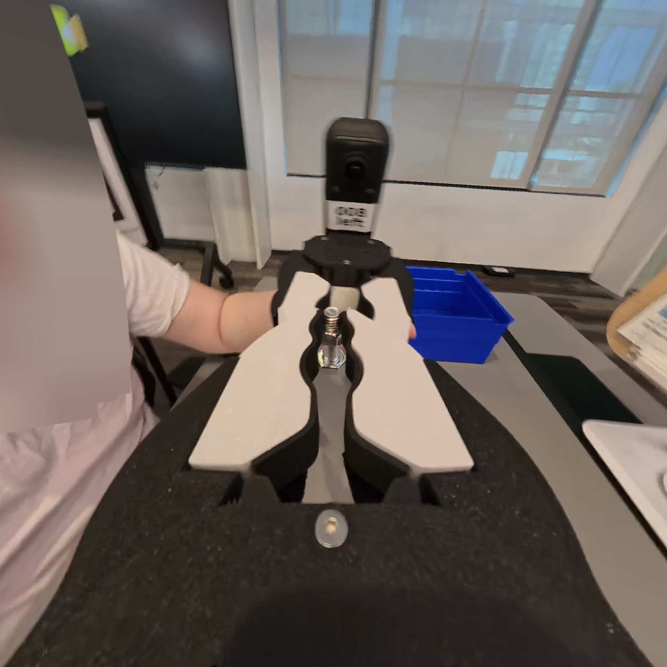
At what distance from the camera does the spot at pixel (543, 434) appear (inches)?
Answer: 15.5 in.
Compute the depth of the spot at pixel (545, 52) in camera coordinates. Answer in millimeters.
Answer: 2106 mm.
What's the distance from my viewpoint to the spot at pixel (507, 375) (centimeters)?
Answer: 49.1 cm.
